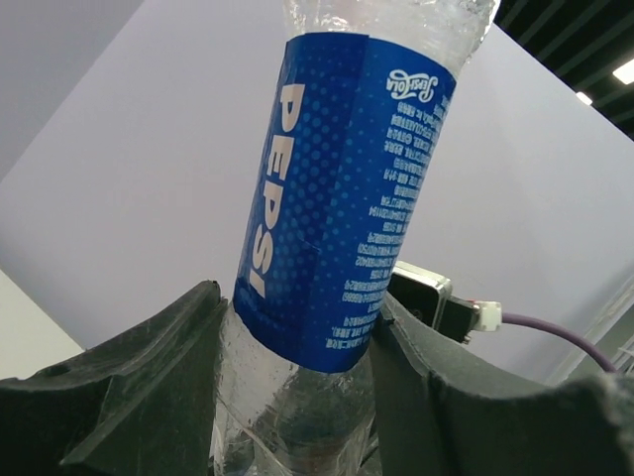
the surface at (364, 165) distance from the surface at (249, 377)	0.065 meters
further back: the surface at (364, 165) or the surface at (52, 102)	the surface at (52, 102)
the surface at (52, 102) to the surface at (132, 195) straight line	0.223 meters
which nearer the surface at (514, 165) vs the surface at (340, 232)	the surface at (340, 232)
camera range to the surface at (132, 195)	0.783 meters
